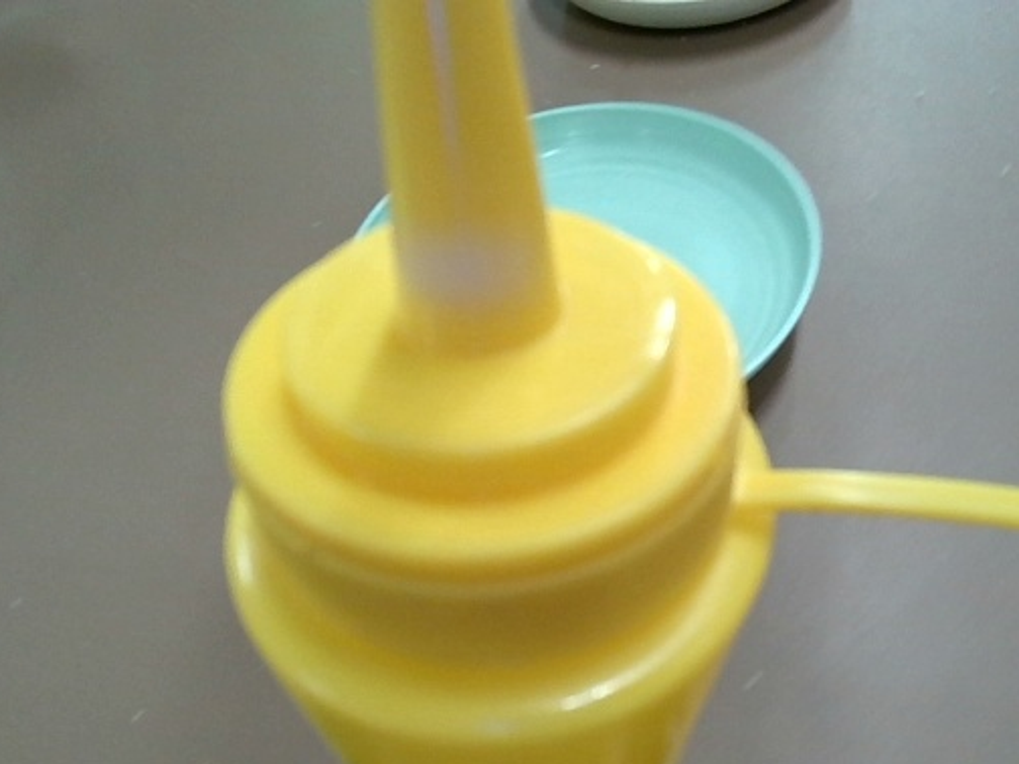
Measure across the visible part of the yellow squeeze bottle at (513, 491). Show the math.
Real size ≈ 6.3 cm
Endpoints: (227, 377), (757, 589)
Apparent size = √((757 − 227)² + (589 − 377)²) = 571 px
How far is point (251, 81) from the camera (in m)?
0.476
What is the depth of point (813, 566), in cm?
26.1
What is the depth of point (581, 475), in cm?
7.0
